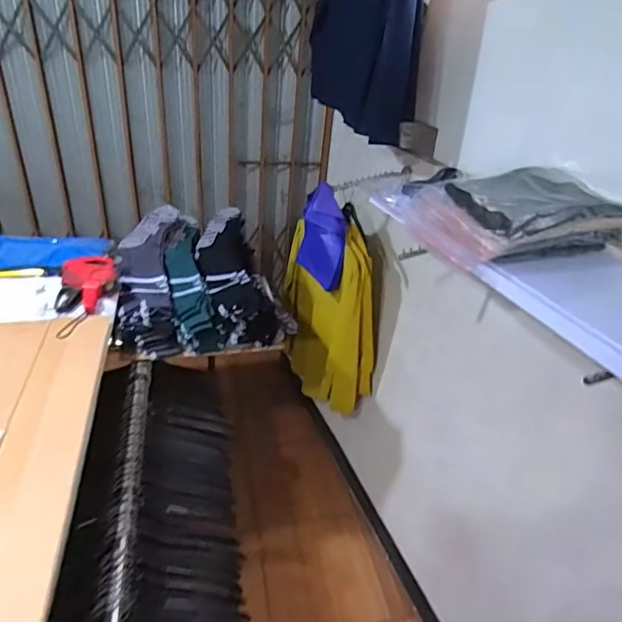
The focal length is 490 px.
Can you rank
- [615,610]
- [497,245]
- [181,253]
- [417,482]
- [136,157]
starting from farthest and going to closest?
[136,157] → [417,482] → [181,253] → [615,610] → [497,245]

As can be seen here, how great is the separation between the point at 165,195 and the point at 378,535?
172.5 cm

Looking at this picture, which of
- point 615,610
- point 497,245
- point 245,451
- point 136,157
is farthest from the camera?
point 136,157

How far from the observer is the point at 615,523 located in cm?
108.9

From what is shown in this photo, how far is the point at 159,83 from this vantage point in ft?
6.776

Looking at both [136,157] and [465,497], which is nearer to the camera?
[465,497]

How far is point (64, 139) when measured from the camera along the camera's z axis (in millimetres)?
2082

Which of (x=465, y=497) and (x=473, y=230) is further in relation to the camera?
(x=465, y=497)

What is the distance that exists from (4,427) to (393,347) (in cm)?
122.1

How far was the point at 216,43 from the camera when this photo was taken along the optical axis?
2.017 m

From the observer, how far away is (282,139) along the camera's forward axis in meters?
2.289

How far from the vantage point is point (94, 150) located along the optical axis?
7.022 feet

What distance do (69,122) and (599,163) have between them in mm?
1998

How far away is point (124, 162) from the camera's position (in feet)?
7.198

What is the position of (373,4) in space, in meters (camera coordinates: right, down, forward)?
(0.161, -0.791, 1.252)

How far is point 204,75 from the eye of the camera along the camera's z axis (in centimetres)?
207.1

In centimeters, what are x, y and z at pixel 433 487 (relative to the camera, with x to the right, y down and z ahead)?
(39.7, 57.0, 156.6)

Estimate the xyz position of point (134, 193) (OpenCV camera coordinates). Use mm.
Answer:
(-825, -549, 2267)

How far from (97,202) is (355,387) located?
1.461 metres

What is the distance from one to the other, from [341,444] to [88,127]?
1.723m

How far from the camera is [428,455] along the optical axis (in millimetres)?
1594

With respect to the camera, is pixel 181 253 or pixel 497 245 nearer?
pixel 497 245

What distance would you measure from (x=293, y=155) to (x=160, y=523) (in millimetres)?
1825
